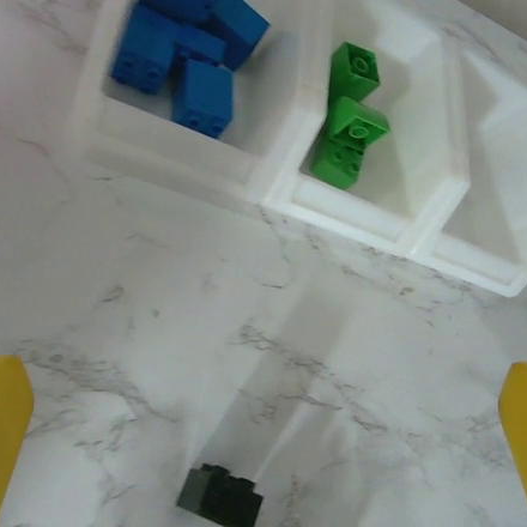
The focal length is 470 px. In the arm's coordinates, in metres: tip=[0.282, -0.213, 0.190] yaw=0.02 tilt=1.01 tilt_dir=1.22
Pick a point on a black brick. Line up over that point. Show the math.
Black brick: pixel (220, 497)
Going straight down, the gripper lands at: (94, 411)
Error right in the image ≈ 0.058 m
Error up in the image ≈ -0.039 m
Image right, in the arm's axes = (cos(yaw), sin(yaw)) = (cos(0.02), sin(0.02)) = (1.000, 0.020)
Image up, in the arm's axes = (-sin(yaw), cos(yaw)) = (-0.020, 1.000)
Move = error right × image right + error up × image up = 0.058 × (1.000, 0.020) + (-0.039) × (-0.020, 1.000) = (0.059, -0.038) m
New position = tip + move = (0.282, -0.213) + (0.059, -0.038) = (0.341, -0.251) m
Length of the move = √(0.059² + (-0.038)²) = 0.070 m
Lined up before the move (within 0.02 m)? 0.070 ≥ 0.02, so no
